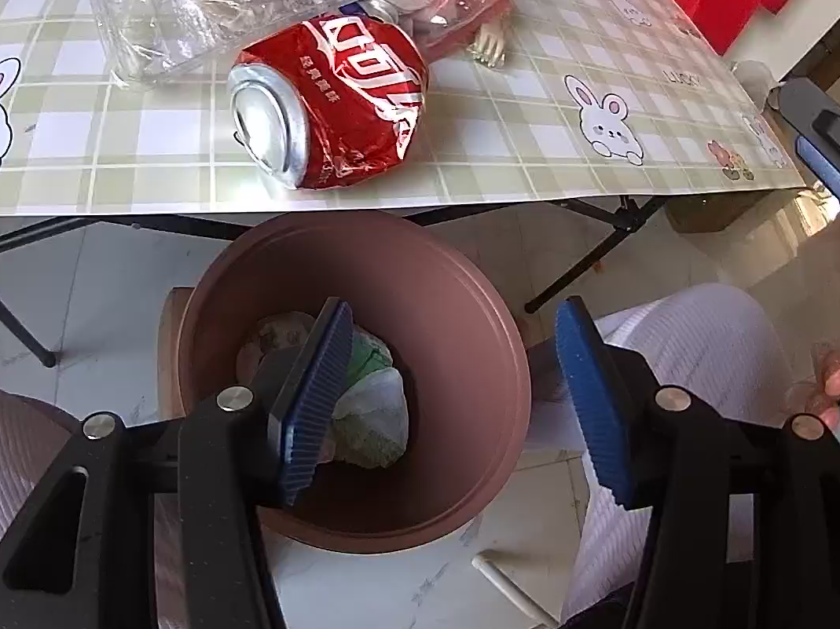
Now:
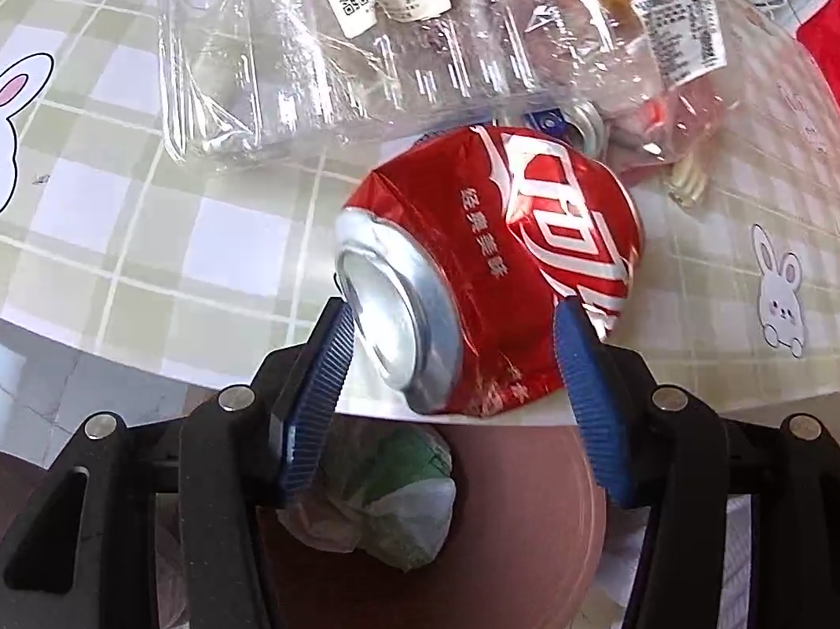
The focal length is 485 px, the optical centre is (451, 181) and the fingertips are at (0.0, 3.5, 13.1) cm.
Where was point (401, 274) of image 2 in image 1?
[264, 87]
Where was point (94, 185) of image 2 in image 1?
[68, 121]
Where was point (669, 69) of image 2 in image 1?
out of view
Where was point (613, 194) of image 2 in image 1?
[391, 33]
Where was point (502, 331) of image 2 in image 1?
[340, 131]
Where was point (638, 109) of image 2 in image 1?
[430, 4]
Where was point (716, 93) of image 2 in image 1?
out of view
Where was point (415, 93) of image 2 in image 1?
[263, 17]
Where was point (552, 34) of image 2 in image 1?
out of view
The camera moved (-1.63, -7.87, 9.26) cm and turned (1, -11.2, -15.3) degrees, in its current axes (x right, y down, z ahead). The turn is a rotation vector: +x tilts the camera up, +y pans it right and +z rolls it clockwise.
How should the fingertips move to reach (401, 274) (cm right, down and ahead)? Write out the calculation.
In image 1: (264, 87)
Lens distortion: too large to triangulate
Depth by eye ≈ 12.5 cm
Right of the camera = (x − centre x) × depth ÷ focal length = (401 − 451) × 12.5 ÷ 485 = -1.3 cm
Down from the camera = (y − centre y) × depth ÷ focal length = (274 − 181) × 12.5 ÷ 485 = 2.4 cm
From the fingertips = (right, down, depth) − fingertips = (-1.3, 2.4, 12.5) − (0.0, 3.5, 13.1) = (-1.3, -1.1, -0.6) cm
Between the fingers? maybe
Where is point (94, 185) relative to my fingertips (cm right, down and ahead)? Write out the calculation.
In image 1: (68, 121)
Lens distortion: too large to triangulate
Depth by eye ≈ 14.6 cm
Right of the camera ≈ -13.4 cm
Down from the camera ≈ 0.2 cm
From the fingertips = (right, down, depth) − fingertips = (-13.4, 0.2, 14.6) − (0.0, 3.5, 13.1) = (-13.4, -3.3, 1.5) cm
Between the fingers? no
